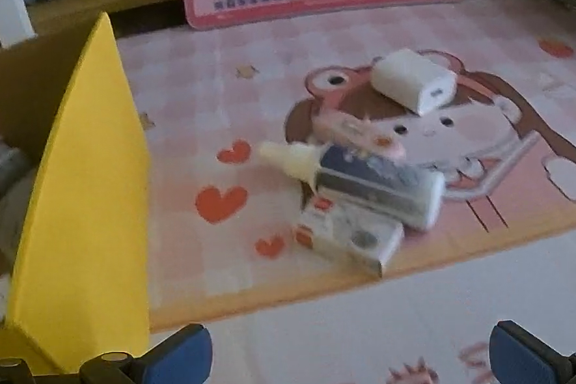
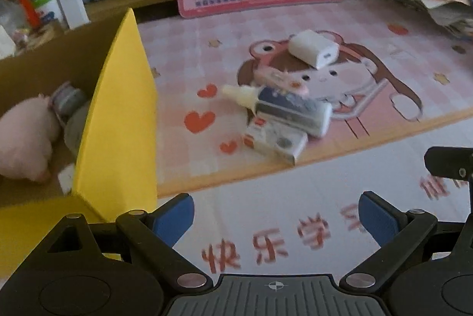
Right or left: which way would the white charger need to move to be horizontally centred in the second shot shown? Left
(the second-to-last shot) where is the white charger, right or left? Right
